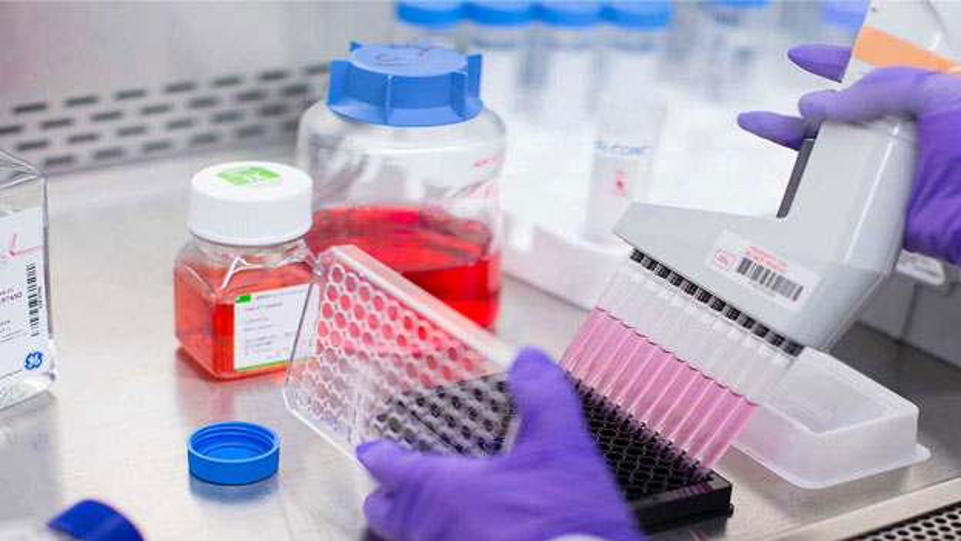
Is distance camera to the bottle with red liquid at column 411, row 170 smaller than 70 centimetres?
Nope
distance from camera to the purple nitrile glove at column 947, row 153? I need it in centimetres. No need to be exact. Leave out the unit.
73
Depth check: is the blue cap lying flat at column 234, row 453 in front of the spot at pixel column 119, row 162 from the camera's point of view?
Yep
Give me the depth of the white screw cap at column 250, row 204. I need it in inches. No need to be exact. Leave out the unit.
32
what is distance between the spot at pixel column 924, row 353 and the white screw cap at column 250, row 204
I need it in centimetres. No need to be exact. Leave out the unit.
36
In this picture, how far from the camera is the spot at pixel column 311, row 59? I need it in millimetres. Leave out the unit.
1108
